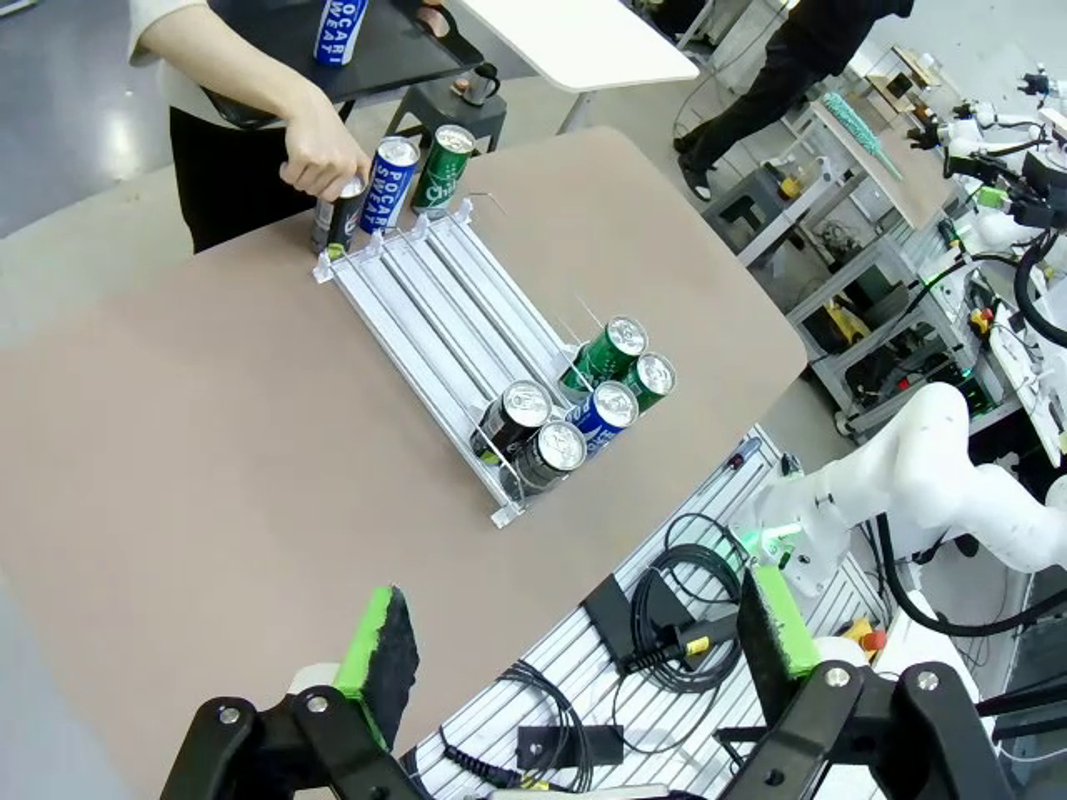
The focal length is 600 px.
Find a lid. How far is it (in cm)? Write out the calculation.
Position in the image: (527, 404)
Endpoints: (510, 386), (545, 421)
Apparent size = √((545 − 510)² + (421 − 386)²) = 49 px
Actual size ≈ 4.9 cm
Distance from the camera = focal length × actual size / apparent size = 600 × 4.9 / 49 = 60.0 cm
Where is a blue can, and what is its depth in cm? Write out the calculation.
Position in the image: (609, 409)
Endpoints: (582, 431), (631, 391)
Apparent size = √((631 − 582)² + (431 − 391)²) = 63 px
Actual size ≈ 6.6 cm
Distance from the camera = focal length × actual size / apparent size = 600 × 6.6 / 63 = 62.9 cm
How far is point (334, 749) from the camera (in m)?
0.08
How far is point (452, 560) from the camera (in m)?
0.62
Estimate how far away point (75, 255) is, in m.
1.40
